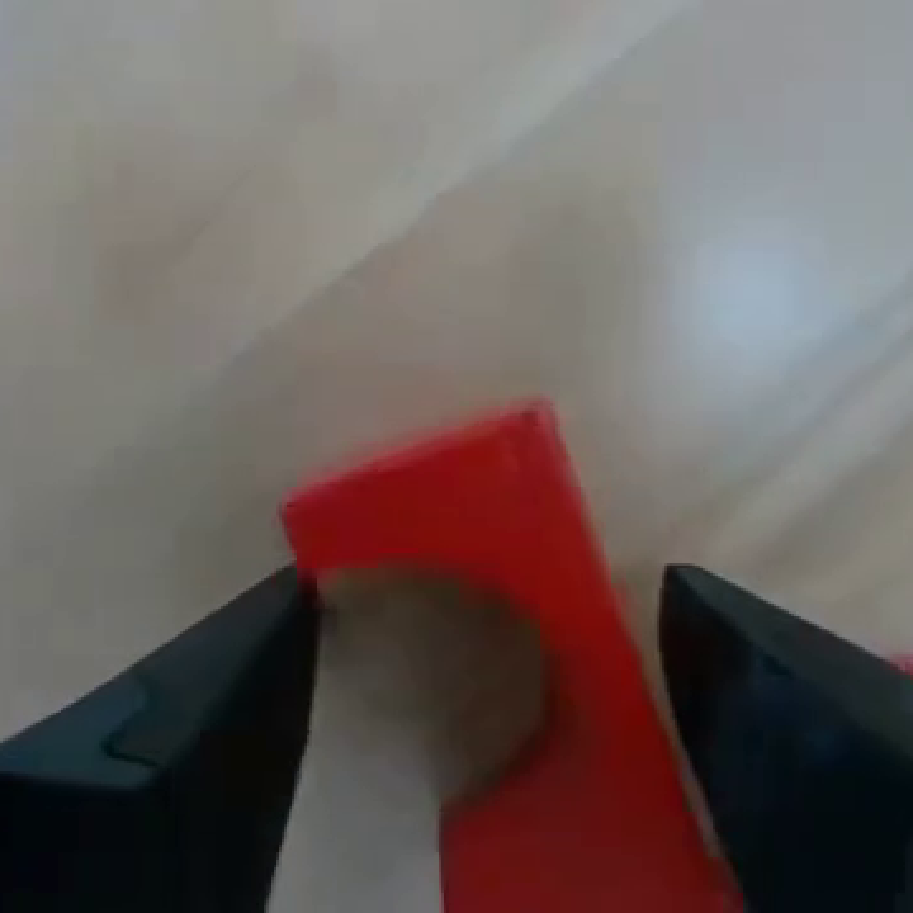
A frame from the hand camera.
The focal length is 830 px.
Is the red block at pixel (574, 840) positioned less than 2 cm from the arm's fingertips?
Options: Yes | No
No
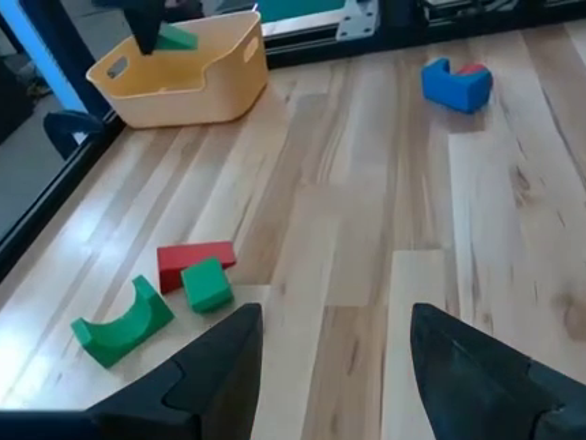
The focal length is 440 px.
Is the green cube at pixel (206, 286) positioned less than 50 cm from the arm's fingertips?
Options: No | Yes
Yes
